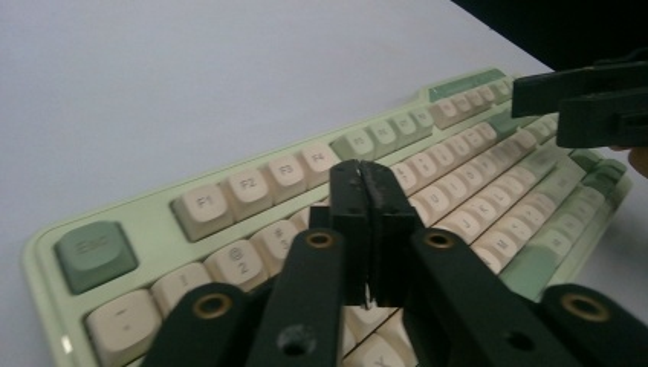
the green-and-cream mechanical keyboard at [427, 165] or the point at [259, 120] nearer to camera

The green-and-cream mechanical keyboard at [427, 165]

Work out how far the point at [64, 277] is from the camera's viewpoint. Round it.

0.10 m

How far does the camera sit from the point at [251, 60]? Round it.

0.26 m

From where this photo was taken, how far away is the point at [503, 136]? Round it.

0.24 m

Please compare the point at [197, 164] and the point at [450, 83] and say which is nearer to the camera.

The point at [197, 164]

